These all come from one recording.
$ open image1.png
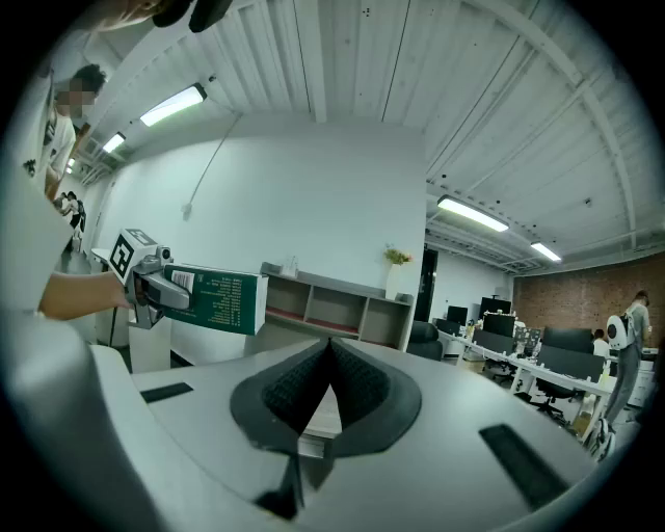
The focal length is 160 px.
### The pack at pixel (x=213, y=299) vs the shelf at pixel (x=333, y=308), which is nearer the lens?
pack

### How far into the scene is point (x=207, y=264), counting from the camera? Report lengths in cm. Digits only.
100.5

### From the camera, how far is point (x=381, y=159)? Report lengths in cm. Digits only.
112.2

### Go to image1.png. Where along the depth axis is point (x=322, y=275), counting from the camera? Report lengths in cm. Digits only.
98.8

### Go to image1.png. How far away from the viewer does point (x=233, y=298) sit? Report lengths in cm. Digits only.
18.0

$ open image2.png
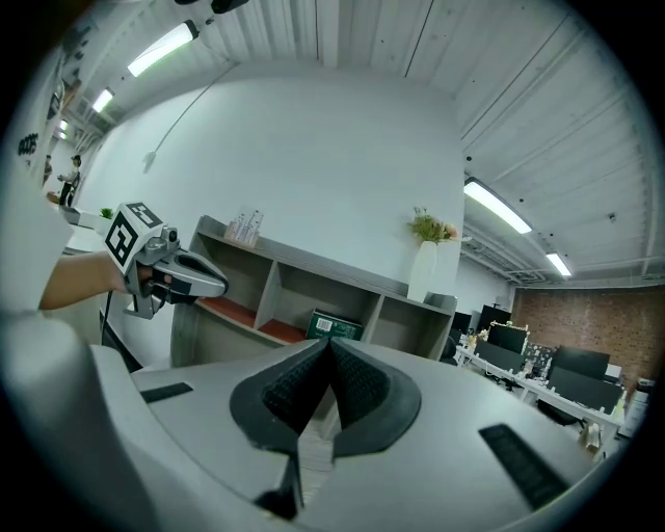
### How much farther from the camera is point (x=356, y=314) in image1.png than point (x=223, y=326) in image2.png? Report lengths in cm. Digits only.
43.7

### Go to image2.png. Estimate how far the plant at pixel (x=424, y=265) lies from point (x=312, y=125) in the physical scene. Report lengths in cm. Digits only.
80.9

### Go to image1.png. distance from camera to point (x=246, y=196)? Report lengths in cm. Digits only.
108.0

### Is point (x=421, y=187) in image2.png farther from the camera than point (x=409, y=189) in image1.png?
No.

